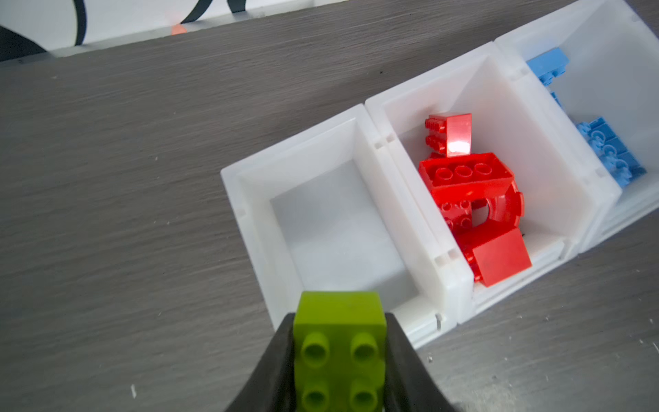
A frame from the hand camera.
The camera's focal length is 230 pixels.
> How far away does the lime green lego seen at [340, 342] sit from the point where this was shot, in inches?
3.0 in.
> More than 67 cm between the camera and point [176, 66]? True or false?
False.
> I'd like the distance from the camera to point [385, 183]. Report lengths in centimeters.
17.5 cm.
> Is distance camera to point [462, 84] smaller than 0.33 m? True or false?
True.
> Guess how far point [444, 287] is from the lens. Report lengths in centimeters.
15.2 cm.
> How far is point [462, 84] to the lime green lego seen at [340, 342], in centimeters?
22.7 cm.
